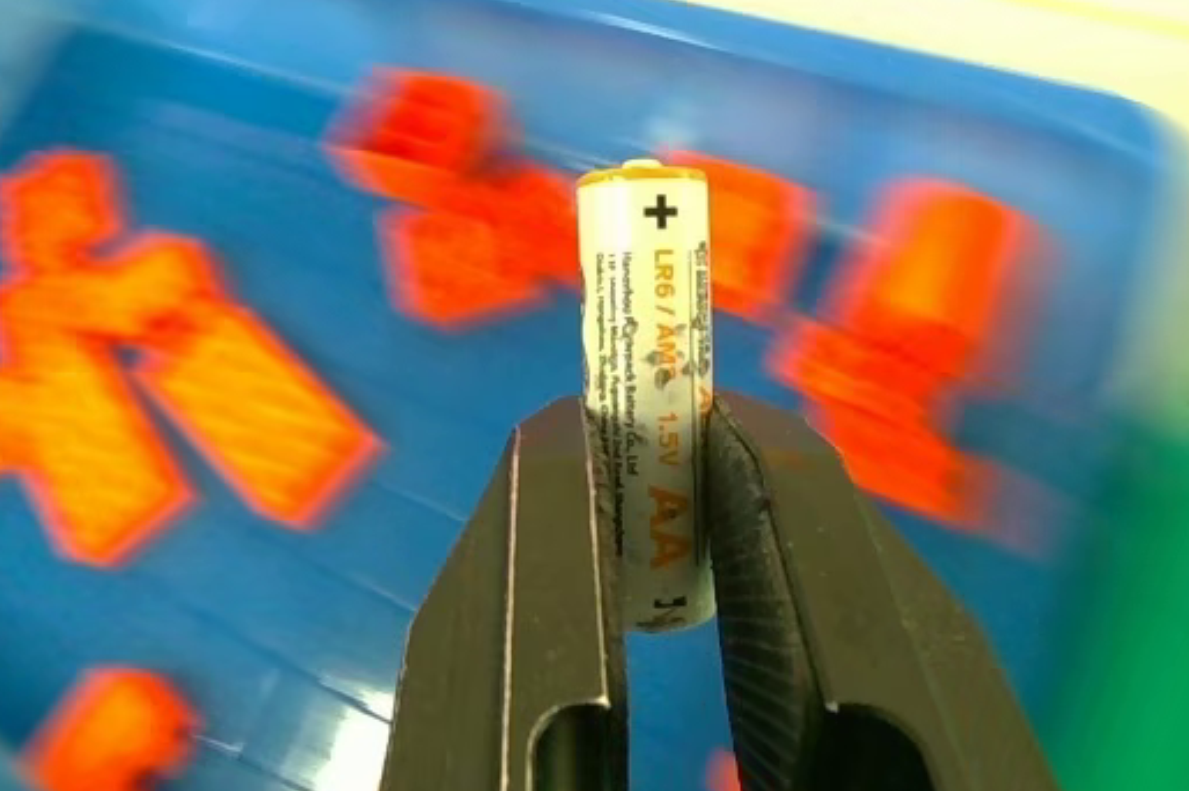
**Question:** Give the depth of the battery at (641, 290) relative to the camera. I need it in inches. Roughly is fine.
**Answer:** 3 inches

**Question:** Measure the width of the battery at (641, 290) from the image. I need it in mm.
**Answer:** 12 millimeters

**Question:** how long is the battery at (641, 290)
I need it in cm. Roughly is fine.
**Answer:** 5 centimeters

